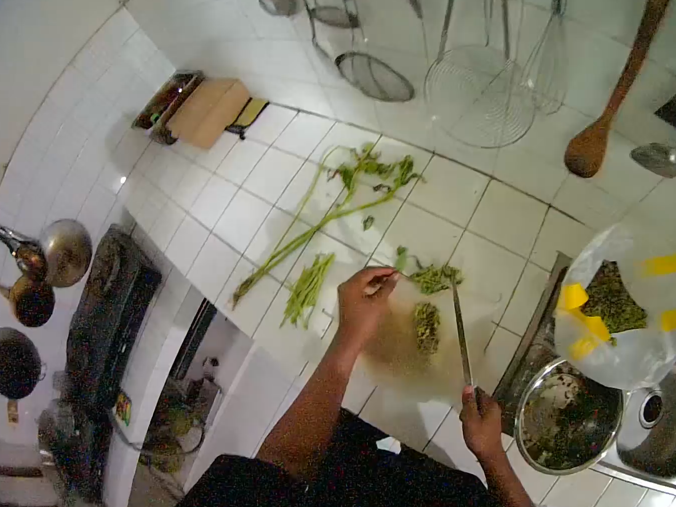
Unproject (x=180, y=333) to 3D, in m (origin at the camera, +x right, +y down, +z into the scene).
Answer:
(-0.637, 0.306, 1.087)

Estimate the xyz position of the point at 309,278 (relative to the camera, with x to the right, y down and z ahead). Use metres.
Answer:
(-0.064, 0.055, 0.702)

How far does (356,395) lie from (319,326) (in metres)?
0.171

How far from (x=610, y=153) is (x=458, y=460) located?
62.2 cm

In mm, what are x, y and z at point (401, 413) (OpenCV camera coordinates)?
(118, 322, 553)

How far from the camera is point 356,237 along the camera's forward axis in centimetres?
70.7

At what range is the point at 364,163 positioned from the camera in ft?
2.489

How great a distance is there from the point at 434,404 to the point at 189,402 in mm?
1306

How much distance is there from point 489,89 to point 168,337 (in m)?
1.273

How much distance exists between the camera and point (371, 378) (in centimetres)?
58.5

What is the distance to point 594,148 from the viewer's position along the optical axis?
33.9 cm

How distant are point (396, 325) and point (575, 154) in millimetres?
466

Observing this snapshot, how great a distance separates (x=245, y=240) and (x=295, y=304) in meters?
0.231

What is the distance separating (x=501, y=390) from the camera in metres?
0.499

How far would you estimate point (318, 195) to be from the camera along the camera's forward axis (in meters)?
0.769

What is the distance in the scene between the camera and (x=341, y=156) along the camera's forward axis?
78.8 centimetres

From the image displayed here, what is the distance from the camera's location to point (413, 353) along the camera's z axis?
572 mm

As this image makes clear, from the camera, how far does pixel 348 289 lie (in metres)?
0.502
